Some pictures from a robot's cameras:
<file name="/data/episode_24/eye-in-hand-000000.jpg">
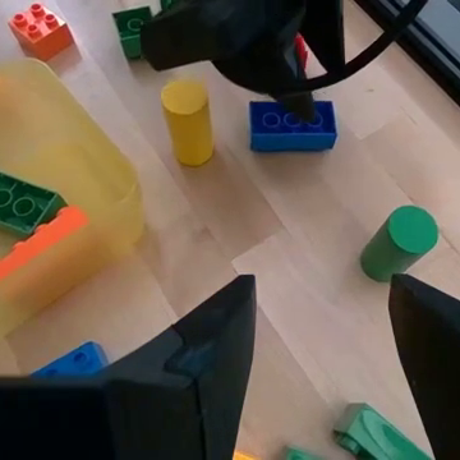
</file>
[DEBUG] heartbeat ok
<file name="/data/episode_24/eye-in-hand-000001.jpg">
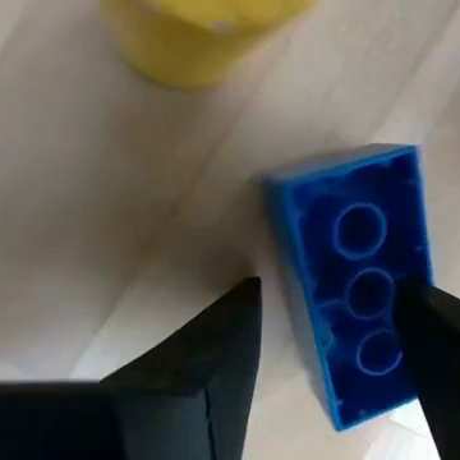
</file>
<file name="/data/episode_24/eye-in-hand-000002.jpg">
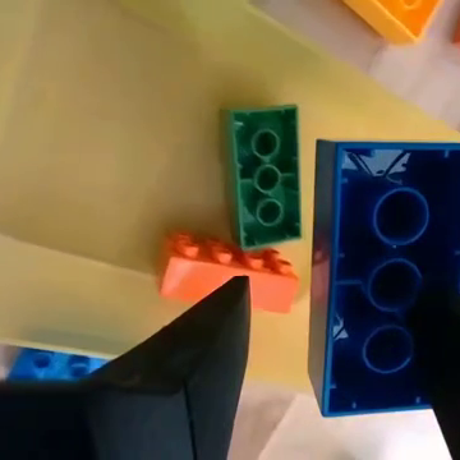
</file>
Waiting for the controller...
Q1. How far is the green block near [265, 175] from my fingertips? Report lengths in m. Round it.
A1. Something like 0.10 metres.

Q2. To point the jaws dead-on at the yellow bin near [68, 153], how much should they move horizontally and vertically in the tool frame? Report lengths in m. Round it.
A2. 0.10 metres to the left and 0.02 metres up to line up with the yellow bin near [68, 153].

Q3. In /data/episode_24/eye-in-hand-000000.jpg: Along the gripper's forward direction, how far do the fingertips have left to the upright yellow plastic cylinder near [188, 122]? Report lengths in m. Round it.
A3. About 0.18 metres along the axis.

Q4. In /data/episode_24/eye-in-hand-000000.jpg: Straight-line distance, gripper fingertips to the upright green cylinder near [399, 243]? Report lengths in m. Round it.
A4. I'd put it at 0.14 metres.

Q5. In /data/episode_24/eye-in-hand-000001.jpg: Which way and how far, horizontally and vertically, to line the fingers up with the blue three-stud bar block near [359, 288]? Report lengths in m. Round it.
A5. The move is 0.01 metres to the right and 0.01 metres up.

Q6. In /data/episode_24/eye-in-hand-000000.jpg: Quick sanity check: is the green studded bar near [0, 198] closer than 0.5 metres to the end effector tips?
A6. yes

